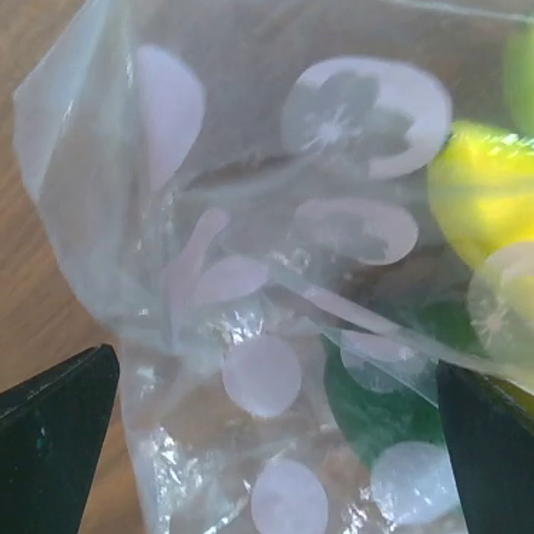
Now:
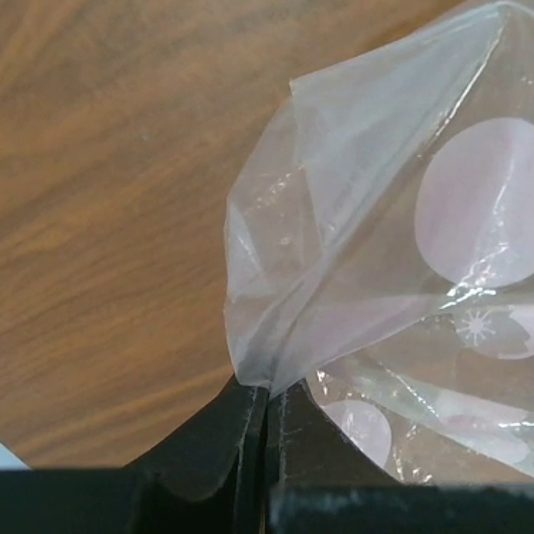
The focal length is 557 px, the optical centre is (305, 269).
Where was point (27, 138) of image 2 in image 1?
out of view
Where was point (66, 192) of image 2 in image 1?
out of view
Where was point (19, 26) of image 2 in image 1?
out of view
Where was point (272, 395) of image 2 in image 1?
on the gripper
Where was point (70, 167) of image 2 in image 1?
out of view
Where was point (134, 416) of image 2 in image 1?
out of view
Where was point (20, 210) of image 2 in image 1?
out of view
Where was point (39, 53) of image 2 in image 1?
out of view
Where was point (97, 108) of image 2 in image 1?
out of view
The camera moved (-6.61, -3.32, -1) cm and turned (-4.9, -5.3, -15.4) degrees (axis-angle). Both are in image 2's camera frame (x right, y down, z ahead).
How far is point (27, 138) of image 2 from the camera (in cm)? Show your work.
Same point in image 1: out of view, so can't triangulate
Depth by eye ≈ 20.3 cm
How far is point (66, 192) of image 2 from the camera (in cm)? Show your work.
Same point in image 1: out of view, so can't triangulate
Depth by eye ≈ 21.3 cm
